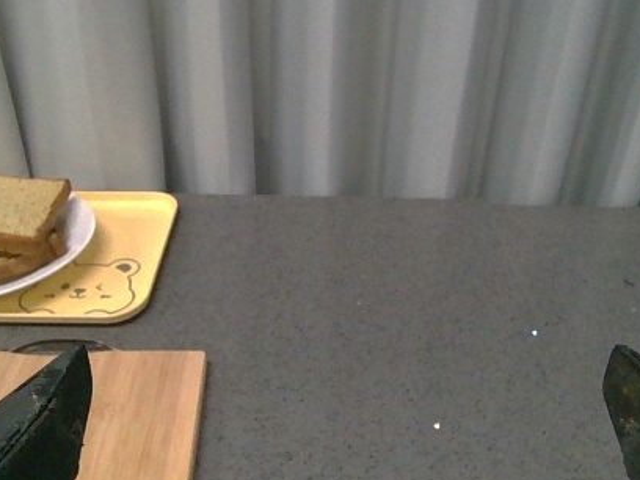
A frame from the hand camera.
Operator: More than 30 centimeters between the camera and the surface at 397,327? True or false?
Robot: true
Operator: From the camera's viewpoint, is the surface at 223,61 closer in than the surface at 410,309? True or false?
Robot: false
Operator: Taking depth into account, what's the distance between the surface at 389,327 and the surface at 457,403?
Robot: 10 centimeters
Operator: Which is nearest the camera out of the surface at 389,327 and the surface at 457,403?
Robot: the surface at 457,403
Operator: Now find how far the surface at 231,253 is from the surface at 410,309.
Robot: 19 centimeters
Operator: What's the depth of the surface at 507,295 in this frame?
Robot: 59 centimeters
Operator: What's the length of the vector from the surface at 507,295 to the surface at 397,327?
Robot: 12 centimeters
